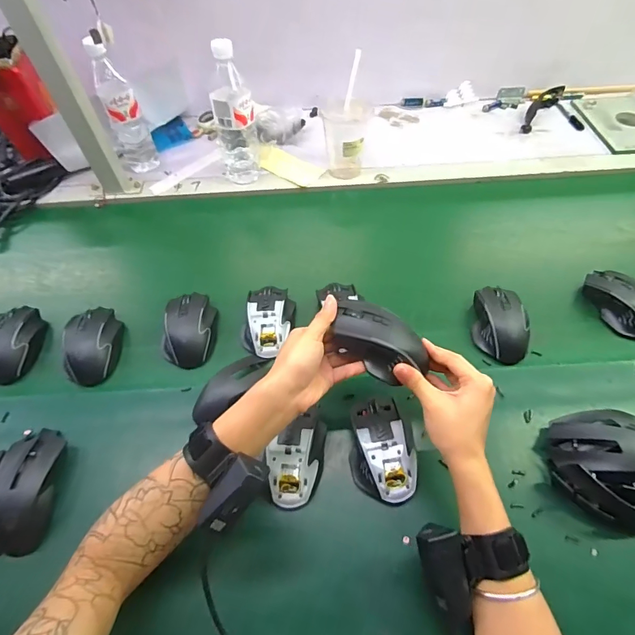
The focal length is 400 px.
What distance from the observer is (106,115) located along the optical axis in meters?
0.721

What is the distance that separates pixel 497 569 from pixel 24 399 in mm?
598

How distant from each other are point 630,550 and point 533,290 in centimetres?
34.9

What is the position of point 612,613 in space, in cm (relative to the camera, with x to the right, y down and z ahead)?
(28.2, 28.3, 38.3)

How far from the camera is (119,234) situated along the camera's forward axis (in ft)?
2.742

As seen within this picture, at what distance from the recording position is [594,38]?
838 millimetres

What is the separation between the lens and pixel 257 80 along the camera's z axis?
0.876 metres

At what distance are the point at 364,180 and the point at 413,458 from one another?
1.741 feet

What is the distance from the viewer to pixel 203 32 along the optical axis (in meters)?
0.799

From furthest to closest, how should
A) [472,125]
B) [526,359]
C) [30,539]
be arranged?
[472,125] → [526,359] → [30,539]

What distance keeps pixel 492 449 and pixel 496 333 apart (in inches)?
5.99

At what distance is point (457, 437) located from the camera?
1.240ft

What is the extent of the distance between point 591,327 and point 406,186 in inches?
15.78

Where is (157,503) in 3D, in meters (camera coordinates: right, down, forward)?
(-0.145, 0.170, 0.364)

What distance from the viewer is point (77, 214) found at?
79.9cm

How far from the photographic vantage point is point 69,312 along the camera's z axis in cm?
63.1

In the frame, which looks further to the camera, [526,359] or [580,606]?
[526,359]

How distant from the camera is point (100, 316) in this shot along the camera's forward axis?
57.8 centimetres

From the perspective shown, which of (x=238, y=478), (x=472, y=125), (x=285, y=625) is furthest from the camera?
(x=472, y=125)

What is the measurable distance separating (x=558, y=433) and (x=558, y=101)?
806mm

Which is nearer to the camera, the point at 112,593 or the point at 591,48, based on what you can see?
the point at 112,593

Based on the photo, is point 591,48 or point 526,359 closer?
point 526,359

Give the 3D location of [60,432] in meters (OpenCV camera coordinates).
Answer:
(-0.321, 0.144, 0.500)
